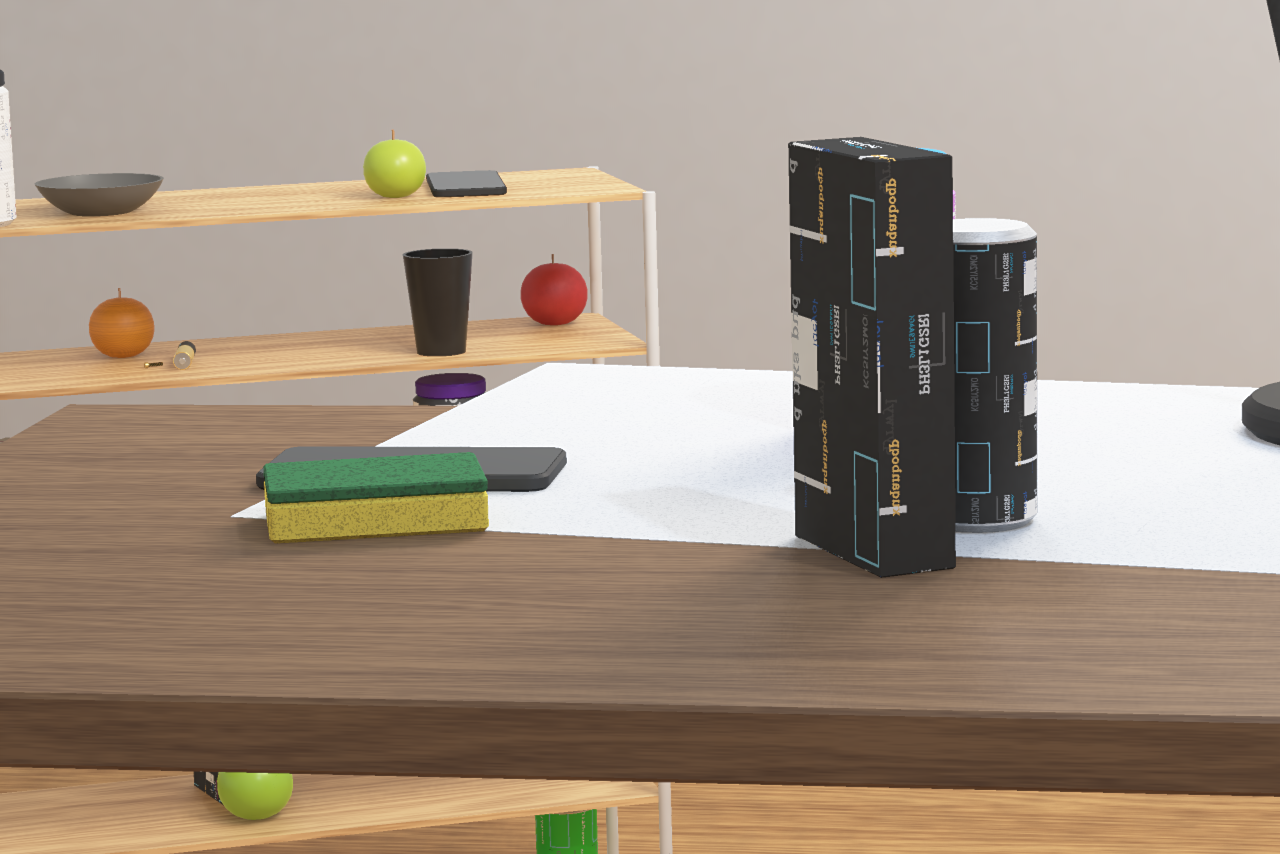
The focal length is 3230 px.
(1) How far back from the lens is the box at x=873, y=353 in metres? Digits only.
Solution: 1.34
(2) How far away from the viewer does the sponge at x=375, y=497 sit in metres? Digits only.
Solution: 1.45
(3) Which is more close to camera, the surface at x=958, y=170 or the can at x=995, y=374?
Solution: can at x=995, y=374
(4) Between the can at x=995, y=374 and the sponge at x=375, y=497, what's the distance in metres? Digits only.
Solution: 0.28
(5) The surface at x=1145, y=121 is further than the surface at x=491, y=544 by how much in metres? Digits only.
Solution: 3.11
(6) Which is more close to camera, the surface at x=315, y=661 or the surface at x=258, y=191?
Solution: surface at x=315, y=661
(7) I'd like the distance from the camera to the surface at x=978, y=441. (Unit: metres) Digits only.
Solution: 1.42
